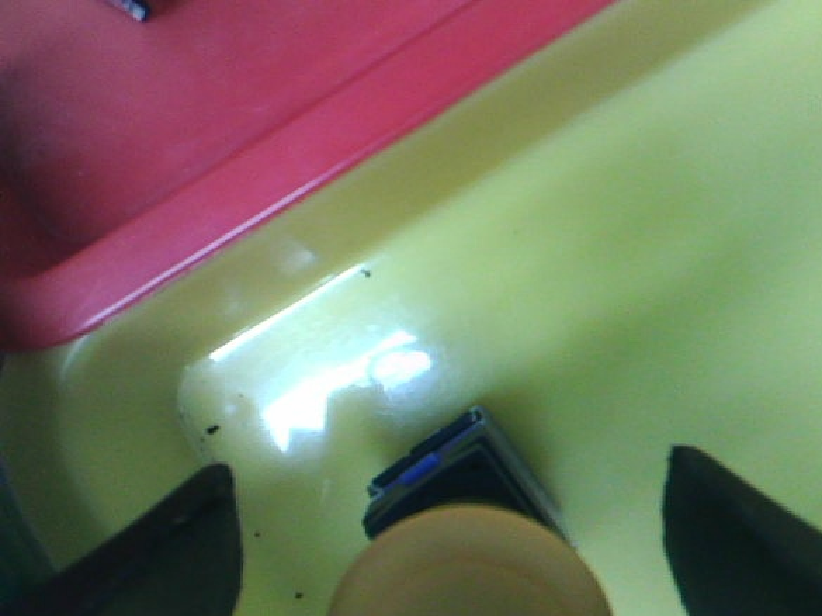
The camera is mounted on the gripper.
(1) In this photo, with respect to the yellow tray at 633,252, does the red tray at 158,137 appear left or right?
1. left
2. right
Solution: 1. left
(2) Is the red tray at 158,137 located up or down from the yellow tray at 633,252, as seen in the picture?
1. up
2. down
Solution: 1. up
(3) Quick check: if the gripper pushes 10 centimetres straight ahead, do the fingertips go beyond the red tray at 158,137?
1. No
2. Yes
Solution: 2. Yes
